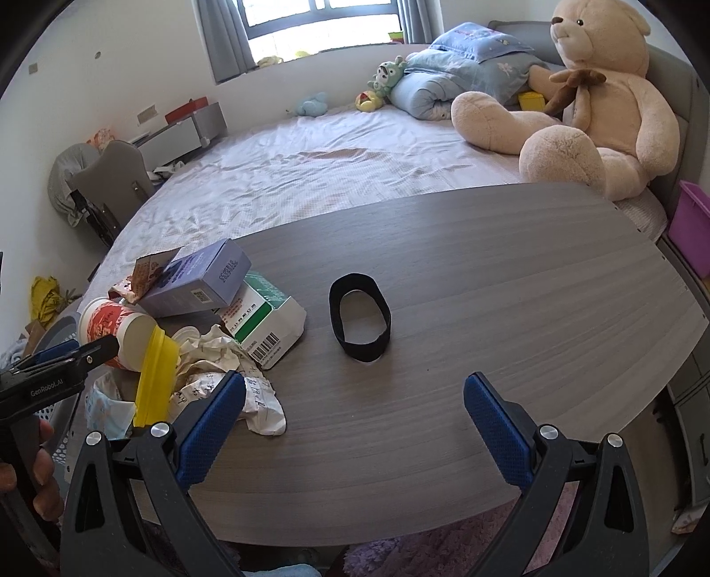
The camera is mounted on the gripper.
Is the spot at [564, 155] out past 6 inches from the camera? Return a boolean.
True
I need to know if the spot at [296, 292] is closer than 4 inches to the camera. Return a boolean.
False
camera to the spot at [326, 203] distance pls
Measure in inches. Round it. Just the number.
21
What's the additional depth of the spot at [240, 333] compared with the spot at [433, 514]? Measure in inches. Round it. Just the number.
3
Along the viewing direction, how far away is the spot at [326, 185]? Measure in inches. Round it. Just the number.
23
